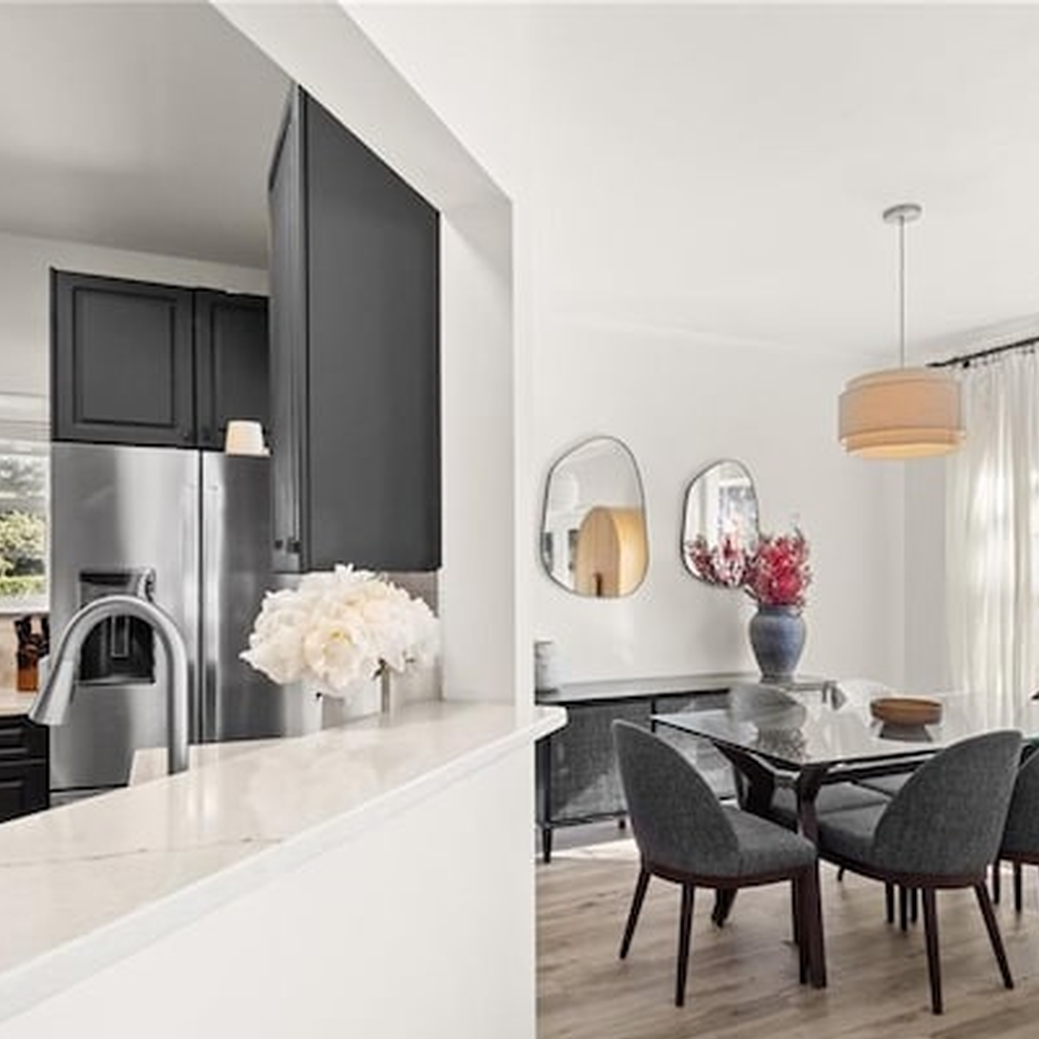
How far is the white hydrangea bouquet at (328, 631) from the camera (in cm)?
146.0
